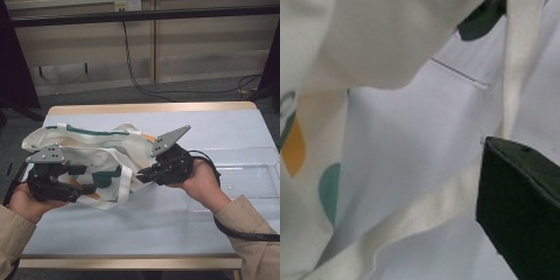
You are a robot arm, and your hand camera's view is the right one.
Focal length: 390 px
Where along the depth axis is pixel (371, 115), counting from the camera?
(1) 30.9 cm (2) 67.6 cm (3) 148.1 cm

(1)

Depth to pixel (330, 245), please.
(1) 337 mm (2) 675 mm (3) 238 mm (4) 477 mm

(3)

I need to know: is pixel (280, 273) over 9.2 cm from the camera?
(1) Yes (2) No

(1)

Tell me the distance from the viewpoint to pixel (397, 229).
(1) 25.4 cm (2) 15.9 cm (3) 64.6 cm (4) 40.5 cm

(1)

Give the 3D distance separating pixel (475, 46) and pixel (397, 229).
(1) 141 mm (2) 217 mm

(2)

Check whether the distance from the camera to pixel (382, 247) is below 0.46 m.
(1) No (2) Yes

(2)

